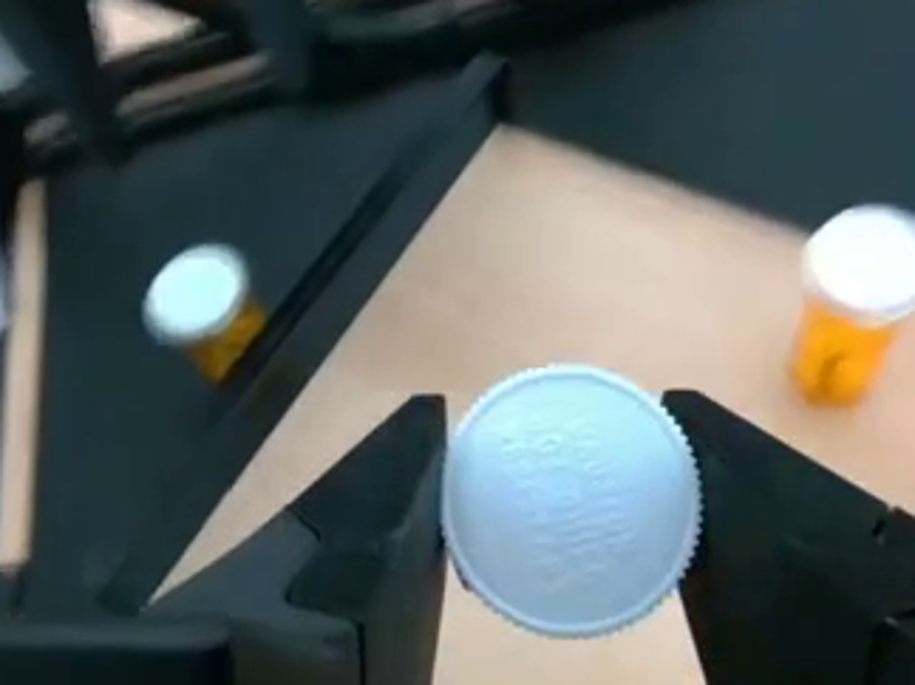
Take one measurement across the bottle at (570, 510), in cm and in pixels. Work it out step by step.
Physical size ≈ 2.6 cm
Opposite edges: (570, 363), (570, 638)
Apparent size = 638 − 363 = 275 px
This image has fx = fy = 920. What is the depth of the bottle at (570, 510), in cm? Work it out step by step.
Distance from the camera = focal length × physical size ÷ apparent size = 920 × 2.6 ÷ 275 = 8.7 cm
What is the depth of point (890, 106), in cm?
48.7
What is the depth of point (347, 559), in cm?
6.6
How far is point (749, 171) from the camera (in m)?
0.481
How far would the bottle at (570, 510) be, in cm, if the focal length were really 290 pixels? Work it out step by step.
Distance from the camera = focal length × physical size ÷ apparent size = 290 × 2.6 ÷ 275 = 2.7 cm
